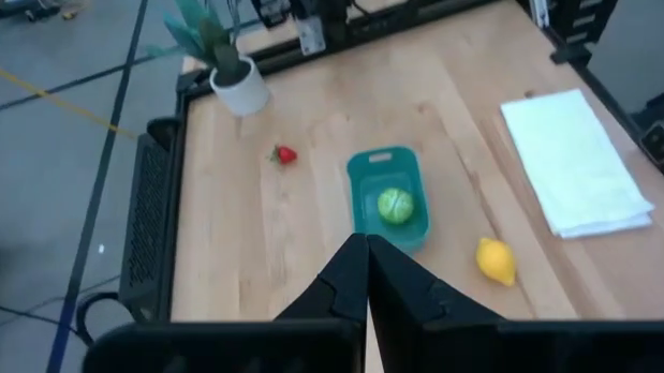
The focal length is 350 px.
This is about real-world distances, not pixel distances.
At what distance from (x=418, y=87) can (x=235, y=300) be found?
0.481 metres

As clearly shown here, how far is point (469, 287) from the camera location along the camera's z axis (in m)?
0.440

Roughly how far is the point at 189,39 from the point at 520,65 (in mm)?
575

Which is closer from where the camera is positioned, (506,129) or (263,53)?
(506,129)

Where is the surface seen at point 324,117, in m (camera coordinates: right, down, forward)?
(-0.014, -0.130, 0.659)

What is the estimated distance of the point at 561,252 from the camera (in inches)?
17.06

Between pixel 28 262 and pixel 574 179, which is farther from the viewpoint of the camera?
pixel 28 262

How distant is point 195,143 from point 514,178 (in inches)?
23.19

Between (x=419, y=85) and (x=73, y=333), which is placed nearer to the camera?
(x=419, y=85)

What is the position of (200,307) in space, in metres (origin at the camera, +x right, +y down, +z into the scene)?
(-0.199, 0.182, 0.521)

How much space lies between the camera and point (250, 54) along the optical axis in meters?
0.799

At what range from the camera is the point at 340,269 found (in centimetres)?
7.9

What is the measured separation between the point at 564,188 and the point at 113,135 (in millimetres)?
2529

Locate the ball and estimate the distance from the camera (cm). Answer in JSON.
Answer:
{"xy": [396, 205], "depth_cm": 47.8}

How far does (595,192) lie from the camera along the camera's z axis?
0.451 m

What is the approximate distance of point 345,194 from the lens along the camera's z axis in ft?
1.837

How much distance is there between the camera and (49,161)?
7.542ft

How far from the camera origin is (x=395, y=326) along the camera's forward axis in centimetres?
7.3
